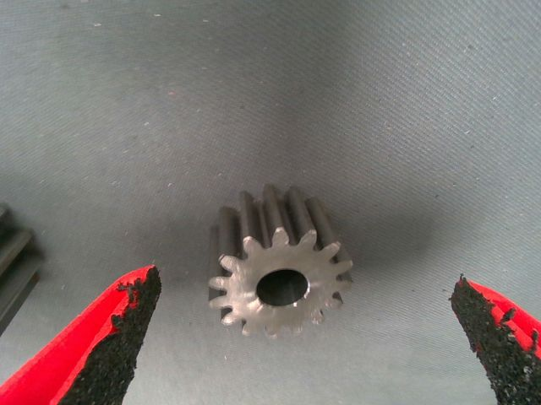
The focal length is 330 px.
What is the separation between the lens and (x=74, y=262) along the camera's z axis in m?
0.11

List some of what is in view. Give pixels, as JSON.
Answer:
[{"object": "smaller gear", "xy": [280, 273]}]

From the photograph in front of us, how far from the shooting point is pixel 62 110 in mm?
86

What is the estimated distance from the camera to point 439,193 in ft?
0.38

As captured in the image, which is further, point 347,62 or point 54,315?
point 54,315

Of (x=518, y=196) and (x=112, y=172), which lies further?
(x=518, y=196)

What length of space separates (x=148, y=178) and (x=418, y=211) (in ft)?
0.30

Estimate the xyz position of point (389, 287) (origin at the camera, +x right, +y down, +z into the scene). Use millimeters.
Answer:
(48, 34, 139)

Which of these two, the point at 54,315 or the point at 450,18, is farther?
the point at 54,315

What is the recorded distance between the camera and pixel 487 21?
89 mm

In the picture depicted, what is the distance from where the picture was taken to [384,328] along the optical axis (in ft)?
0.50

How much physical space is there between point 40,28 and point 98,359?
76 millimetres

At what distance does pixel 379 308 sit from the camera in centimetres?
14.5

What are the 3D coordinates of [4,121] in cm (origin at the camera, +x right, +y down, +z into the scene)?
(-7.1, -2.3, 8.6)

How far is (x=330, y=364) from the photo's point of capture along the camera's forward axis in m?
0.16

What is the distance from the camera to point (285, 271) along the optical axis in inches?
4.06

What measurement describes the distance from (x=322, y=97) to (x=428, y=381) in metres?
0.17

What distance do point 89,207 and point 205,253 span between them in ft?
0.13
